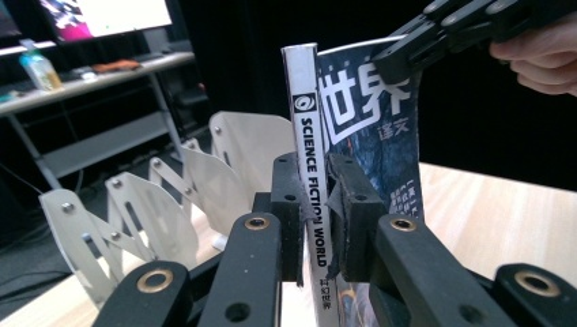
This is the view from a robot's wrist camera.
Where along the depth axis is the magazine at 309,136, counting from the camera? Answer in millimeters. 86 mm
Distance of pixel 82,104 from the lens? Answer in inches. 70.9 in
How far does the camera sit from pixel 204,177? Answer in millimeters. 360 mm
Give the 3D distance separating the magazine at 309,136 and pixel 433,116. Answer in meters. 1.064 m
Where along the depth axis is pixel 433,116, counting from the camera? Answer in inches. 40.0 in
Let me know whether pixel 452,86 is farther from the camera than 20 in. Yes
